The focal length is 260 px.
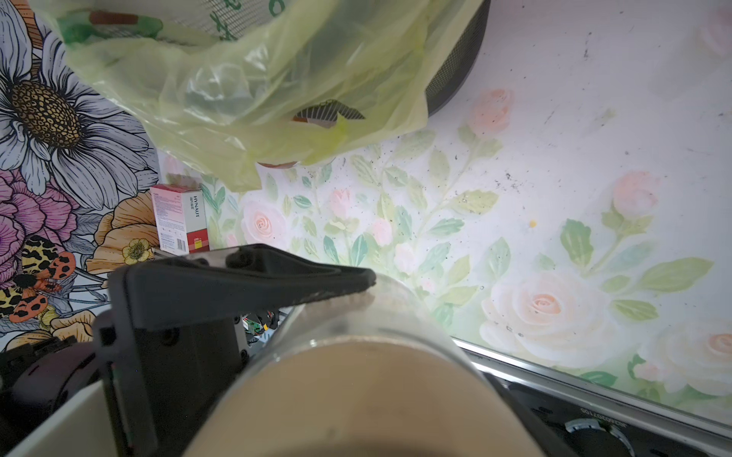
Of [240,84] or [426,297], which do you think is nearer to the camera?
[240,84]

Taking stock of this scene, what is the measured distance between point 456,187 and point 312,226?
0.763 feet

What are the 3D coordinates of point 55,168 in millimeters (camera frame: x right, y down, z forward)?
(-560, -122, 472)

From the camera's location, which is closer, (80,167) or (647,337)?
(647,337)

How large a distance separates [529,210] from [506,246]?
4.7cm

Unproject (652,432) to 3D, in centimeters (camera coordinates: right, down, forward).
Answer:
(29.1, 17.8, 25.3)

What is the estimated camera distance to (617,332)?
0.296m

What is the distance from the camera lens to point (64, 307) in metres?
0.519

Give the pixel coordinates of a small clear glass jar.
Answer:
(400, 317)

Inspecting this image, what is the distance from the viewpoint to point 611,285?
0.942ft

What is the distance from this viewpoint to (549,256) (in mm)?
305

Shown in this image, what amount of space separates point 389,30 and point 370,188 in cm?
29.6

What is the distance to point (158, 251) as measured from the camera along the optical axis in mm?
636

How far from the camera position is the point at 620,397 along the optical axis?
11.46 inches

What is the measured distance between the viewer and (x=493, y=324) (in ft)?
1.153

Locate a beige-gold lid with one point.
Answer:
(357,396)

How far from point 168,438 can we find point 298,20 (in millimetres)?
137

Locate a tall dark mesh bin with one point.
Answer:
[455, 58]

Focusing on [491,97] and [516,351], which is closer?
[491,97]

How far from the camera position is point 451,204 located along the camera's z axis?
0.335 metres
